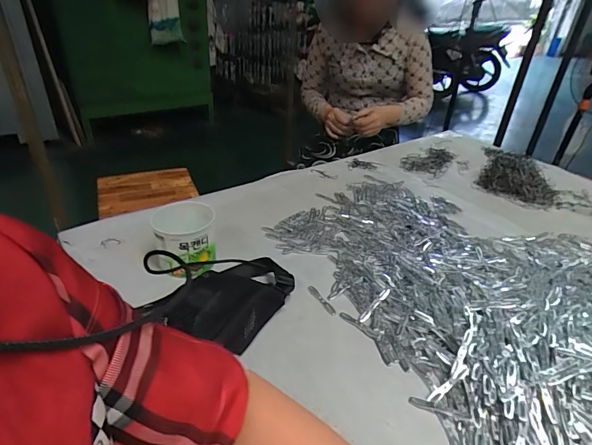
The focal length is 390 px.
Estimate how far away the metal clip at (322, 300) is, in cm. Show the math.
Edges: (308, 286), (335, 315)
Real size ~ 6.0 cm
Size in the image = sqrt((335 - 308)**2 + (315 - 286)**2) = 40 px
Depth = focal length * real size / size in the image = 390 * 6.0 / 40 = 58.5 cm
